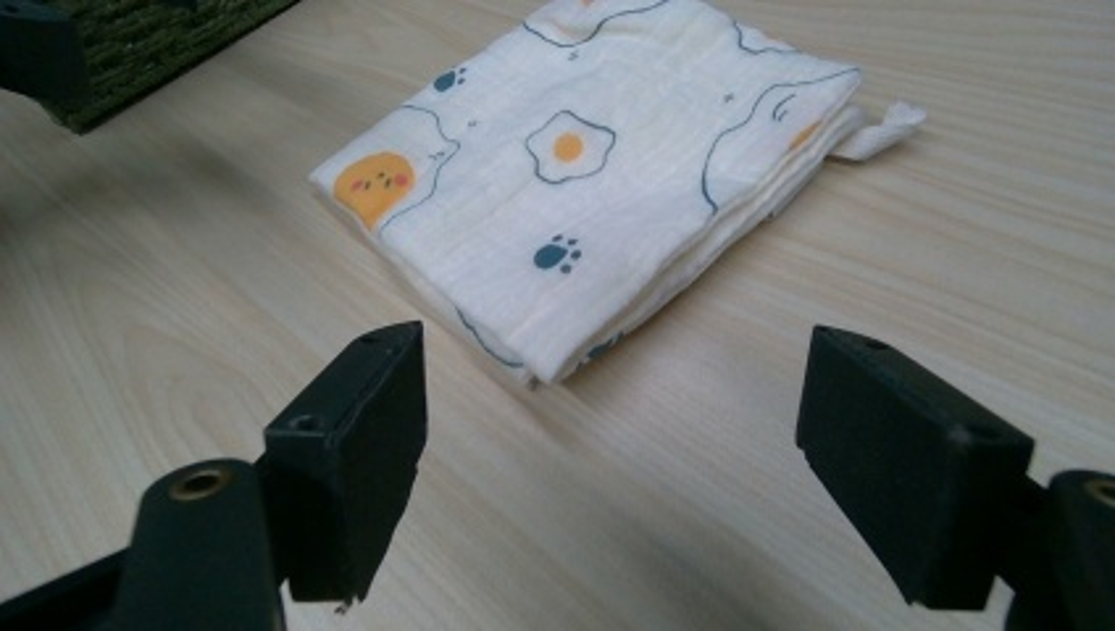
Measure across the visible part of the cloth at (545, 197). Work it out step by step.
Real span ~ 14.9 cm
Endpoints: (418, 289), (766, 37)
Span in the image = sqrt((766 - 418)**2 + (289 - 37)**2) = 430 px
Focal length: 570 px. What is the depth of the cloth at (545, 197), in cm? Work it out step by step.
Distance from the camera = focal length * real span / span in the image = 570 * 14.9 / 430 = 19.8 cm
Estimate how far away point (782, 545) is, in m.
0.130
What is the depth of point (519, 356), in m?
0.151
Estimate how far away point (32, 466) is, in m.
0.183
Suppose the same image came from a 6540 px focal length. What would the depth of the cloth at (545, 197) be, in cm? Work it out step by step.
Distance from the camera = focal length * real span / span in the image = 6540 * 14.9 / 430 = 226.6 cm
